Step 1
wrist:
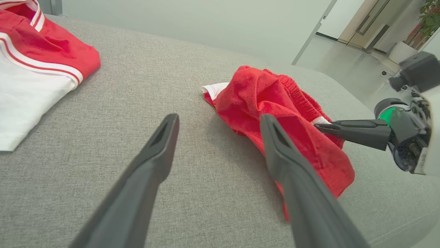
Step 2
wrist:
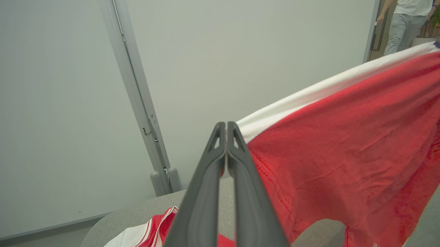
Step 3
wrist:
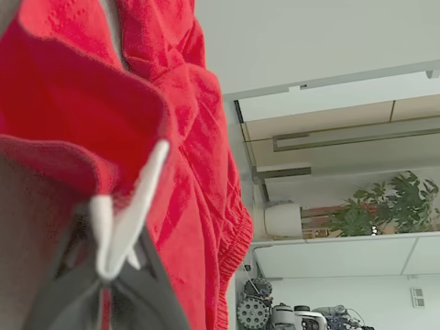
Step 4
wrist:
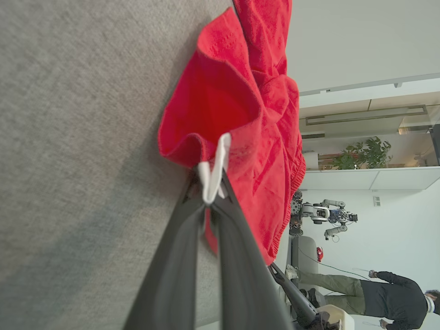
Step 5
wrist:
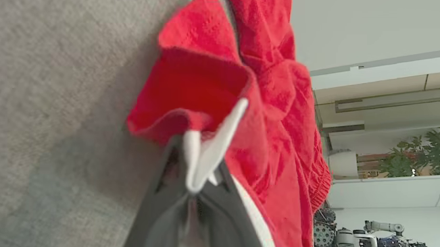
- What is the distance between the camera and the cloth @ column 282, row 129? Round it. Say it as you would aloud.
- Twenty-six centimetres.
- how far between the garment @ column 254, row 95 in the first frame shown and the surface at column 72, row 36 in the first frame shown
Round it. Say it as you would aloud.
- Twenty-seven centimetres.
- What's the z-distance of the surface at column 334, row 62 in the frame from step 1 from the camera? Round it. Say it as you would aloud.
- Two hundred thirty-nine centimetres.
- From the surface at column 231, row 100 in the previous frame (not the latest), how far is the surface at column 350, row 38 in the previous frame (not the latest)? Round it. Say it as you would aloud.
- Seventy-five centimetres.
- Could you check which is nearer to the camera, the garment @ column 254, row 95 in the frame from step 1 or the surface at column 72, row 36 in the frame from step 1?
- The garment @ column 254, row 95 in the frame from step 1.
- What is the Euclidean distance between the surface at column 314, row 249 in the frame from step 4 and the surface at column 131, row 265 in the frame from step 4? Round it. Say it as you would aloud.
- Three hundred thirty-three centimetres.
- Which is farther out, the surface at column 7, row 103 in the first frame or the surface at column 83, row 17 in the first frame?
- The surface at column 83, row 17 in the first frame.
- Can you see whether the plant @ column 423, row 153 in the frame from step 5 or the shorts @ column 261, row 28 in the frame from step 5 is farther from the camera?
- The plant.
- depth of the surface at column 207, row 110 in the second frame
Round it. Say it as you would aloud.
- Sixty-three centimetres.
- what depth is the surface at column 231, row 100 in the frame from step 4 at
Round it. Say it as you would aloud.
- Twelve centimetres.
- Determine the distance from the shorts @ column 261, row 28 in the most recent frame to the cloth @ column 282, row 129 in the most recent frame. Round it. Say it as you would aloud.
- Eight centimetres.
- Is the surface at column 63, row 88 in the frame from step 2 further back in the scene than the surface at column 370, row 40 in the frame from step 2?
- No.
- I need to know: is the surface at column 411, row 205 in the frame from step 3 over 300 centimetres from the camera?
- Yes.
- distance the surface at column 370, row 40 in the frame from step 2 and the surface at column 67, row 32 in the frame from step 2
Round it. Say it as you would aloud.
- One hundred five centimetres.
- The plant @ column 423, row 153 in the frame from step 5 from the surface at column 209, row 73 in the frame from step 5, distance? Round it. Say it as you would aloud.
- Four hundred fifty-four centimetres.
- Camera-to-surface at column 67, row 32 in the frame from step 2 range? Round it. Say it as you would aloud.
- Forty-two centimetres.
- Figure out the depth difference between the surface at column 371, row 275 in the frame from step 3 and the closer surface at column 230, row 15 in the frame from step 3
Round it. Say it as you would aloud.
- Two hundred eighty centimetres.
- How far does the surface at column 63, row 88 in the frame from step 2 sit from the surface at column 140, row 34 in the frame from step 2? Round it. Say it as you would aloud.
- Twenty-seven centimetres.
